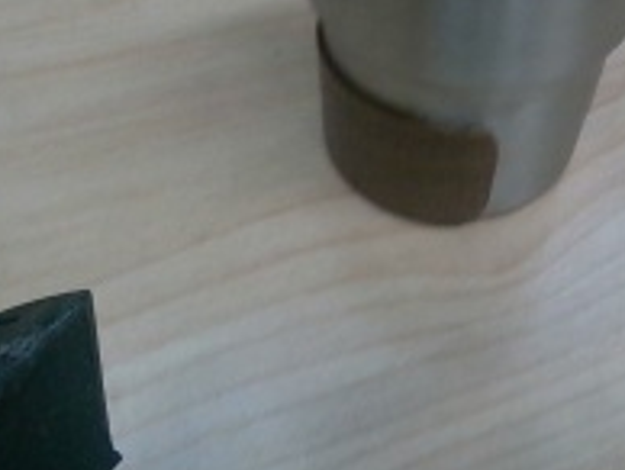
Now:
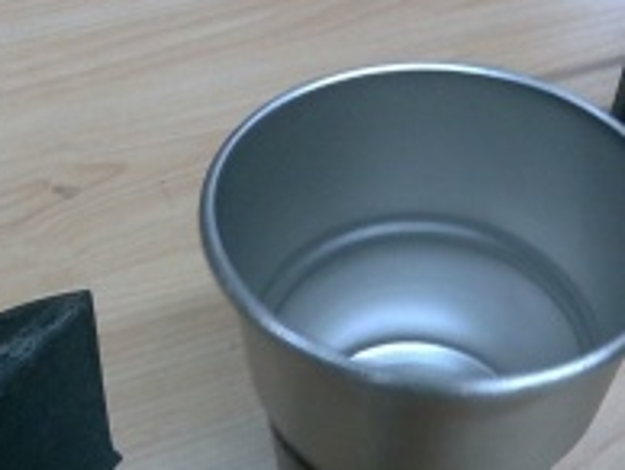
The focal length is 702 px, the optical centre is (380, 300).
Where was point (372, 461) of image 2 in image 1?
[426, 26]
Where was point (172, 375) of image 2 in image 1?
[221, 75]
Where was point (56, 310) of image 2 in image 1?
on the gripper
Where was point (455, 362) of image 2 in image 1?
hidden
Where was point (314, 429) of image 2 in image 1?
out of view
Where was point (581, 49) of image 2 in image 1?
out of view
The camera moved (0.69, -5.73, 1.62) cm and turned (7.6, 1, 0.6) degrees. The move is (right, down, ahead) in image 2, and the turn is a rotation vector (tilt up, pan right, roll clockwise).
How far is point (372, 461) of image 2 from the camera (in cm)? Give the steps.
Same point in image 1: (426, 26)
Lens distortion: small
With the camera's turn undone = (426, 26) rotated by (-7.6, -1, -0.6) degrees = (410, 128)
Shift in y = 128 − 461 = -333 px
Pixels from centre = 128 − 300 = -172 px
Depth = (focal length × move down − pixels from centre × move ahead) / shift = (702 × (-5.73) − (-172) × 1.62) / (-333) = (-4022.46 − (-278.64)) / (-333) = -3743.82 / (-333) = 11.2 cm
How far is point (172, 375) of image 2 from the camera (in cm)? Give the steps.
Same point in image 1: (221, 75)
Lens distortion: small
With the camera's turn undone = (221, 75) rotated by (-7.6, -1, -0.6) degrees = (212, 175)
Shift in y = 175 − 375 = -200 px
Pixels from centre = 175 − 300 = -125 px
Depth = (focal length × move down − pixels from centre × move ahead) / shift = (702 × (-5.73) − (-125) × 1.62) / (-200) = (-4022.46 − (-202.5)) / (-200) = -3819.96 / (-200) = 19.1 cm
